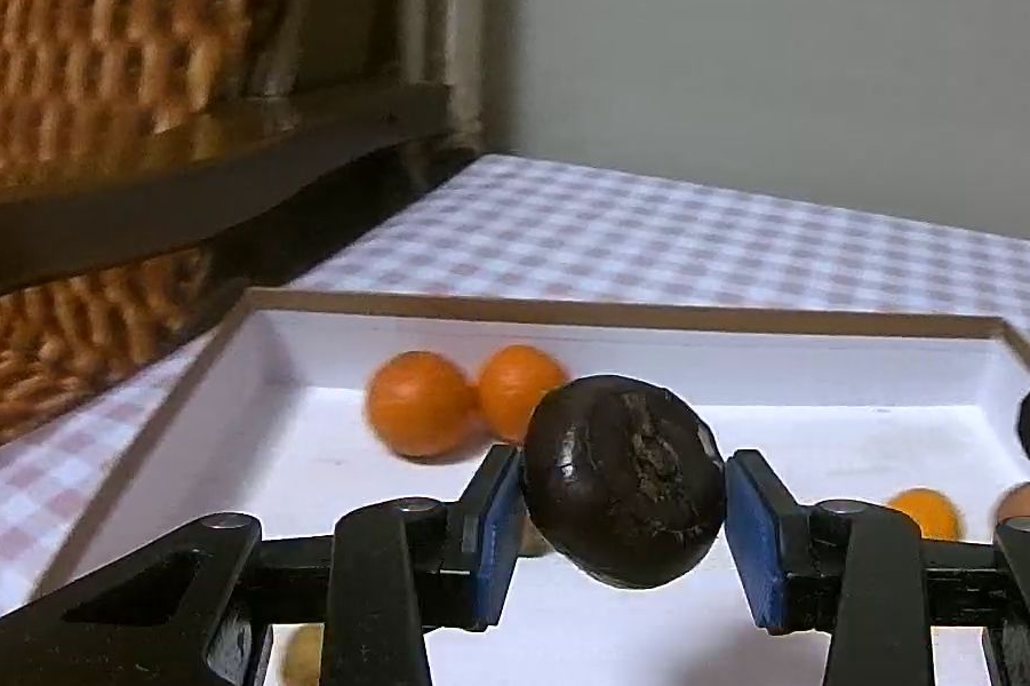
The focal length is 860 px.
Operator: If image x increased to the left instead, would the x of the orange fruit located at (421, 399) minus the x of the dark round fruit located at (624, 471) be negative or positive?
Robot: positive
Operator: When painting this scene from back to front, would the orange fruit located at (421, 399) be painted after the dark round fruit located at (624, 471)?
Robot: no
Operator: Which half of the photo, left or right, would you crop off to keep the part of the white tray located at (853, 404)?
Robot: left
Operator: If a robot used the dark round fruit located at (624, 471)'s position as its estimate of where the orange fruit located at (421, 399) is, which way would that estimate be off in the image, right or left?
Robot: right
